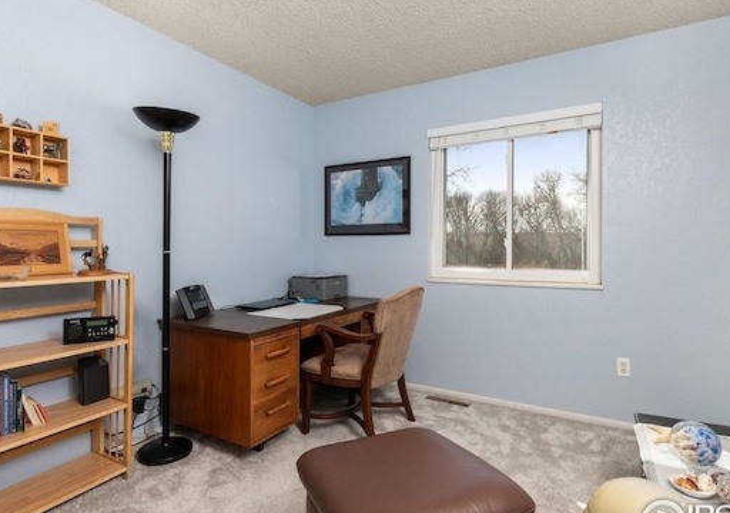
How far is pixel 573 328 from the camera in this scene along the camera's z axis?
2782mm

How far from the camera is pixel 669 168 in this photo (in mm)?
2526

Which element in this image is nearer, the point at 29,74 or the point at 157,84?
the point at 29,74

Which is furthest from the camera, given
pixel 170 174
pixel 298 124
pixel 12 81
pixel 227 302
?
pixel 298 124

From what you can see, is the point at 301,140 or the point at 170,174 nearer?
the point at 170,174

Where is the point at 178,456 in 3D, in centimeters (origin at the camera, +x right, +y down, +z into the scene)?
(-96, 103, 215)

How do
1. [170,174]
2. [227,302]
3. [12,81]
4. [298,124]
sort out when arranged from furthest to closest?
[298,124] → [227,302] → [170,174] → [12,81]

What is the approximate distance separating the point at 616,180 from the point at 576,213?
11.9 inches

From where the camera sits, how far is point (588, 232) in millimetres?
2793

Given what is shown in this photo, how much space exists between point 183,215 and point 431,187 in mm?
1781

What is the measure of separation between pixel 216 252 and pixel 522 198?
7.09ft

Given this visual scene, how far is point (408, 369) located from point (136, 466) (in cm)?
199

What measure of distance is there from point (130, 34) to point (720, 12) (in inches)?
126

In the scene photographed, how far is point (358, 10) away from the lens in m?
2.31

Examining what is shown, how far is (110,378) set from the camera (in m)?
2.12

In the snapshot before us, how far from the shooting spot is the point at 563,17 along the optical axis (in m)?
2.40

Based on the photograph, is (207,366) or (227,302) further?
(227,302)

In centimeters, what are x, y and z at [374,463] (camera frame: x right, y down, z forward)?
(3, 67, 136)

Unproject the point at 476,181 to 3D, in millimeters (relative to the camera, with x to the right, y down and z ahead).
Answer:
(832, -555, 3198)

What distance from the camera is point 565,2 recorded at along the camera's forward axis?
2247 millimetres

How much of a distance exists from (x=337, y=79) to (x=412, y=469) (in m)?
2.78

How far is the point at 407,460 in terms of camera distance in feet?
4.52

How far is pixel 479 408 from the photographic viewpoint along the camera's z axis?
2.94m
